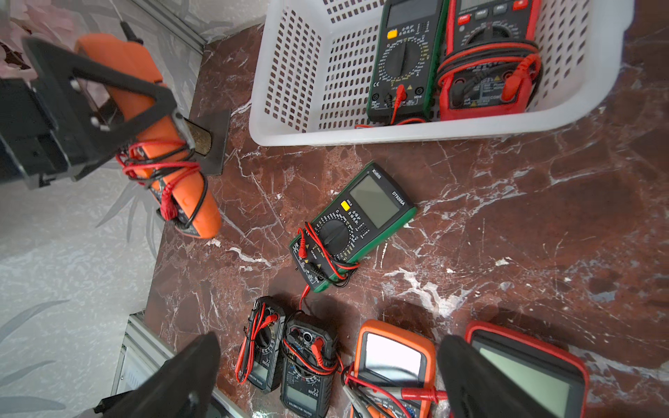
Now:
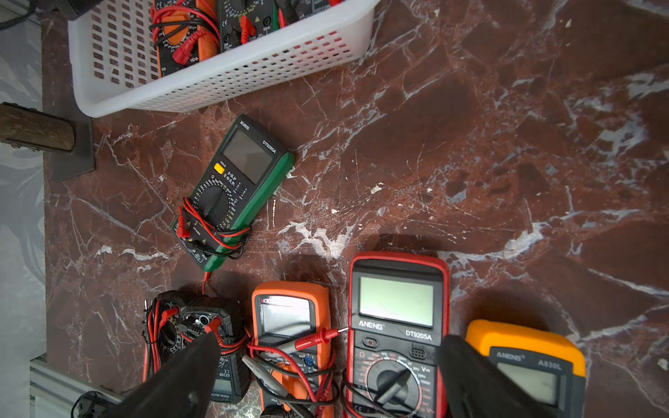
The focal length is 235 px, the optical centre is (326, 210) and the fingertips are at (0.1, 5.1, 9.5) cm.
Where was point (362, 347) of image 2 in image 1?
out of view
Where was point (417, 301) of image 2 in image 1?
[548, 395]
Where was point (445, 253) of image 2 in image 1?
[578, 349]
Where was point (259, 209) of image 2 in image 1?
[372, 249]
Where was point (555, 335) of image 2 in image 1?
out of view
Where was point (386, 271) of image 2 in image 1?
[515, 352]
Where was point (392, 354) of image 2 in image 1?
out of view
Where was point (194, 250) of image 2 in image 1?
[309, 271]
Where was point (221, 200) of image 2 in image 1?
[341, 233]
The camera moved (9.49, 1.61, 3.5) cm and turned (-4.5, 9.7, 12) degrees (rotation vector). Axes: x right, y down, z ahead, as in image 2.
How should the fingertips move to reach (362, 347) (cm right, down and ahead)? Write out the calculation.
In image 1: out of view, so can't triangulate
Estimated depth ≈ 21.9 cm
Right of the camera ≈ 3.4 cm
Down from the camera ≈ 11.9 cm
From the fingertips = (right, down, depth) − fingertips = (3.4, 11.9, 21.9) − (0.1, 5.1, 9.5) = (3.3, 6.8, 12.4) cm
Between the fingers? no
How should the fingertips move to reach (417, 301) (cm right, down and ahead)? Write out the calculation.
In image 1: (548, 395)
Lens distortion: small
With the camera's turn undone = (548, 395) rotated by (4.5, -9.7, -12) degrees = (500, 309)
Disparity in x = 500 − 417 = 83 px
Pixels from centre = 500 − 326 = 174 px
Depth = (focal length × move right − pixels from centre × move ahead) / disparity = (235 × 9.49 − 174 × 3.5) / 83 = (2230.15 − 609) / 83 = 1621.15 / 83 = 19.5 cm
Right of the camera ≈ 7.6 cm
Down from the camera ≈ 7.0 cm
From the fingertips = (right, down, depth) − fingertips = (7.6, 7.0, 19.5) − (0.1, 5.1, 9.5) = (7.5, 1.9, 10.0) cm
Between the fingers? no
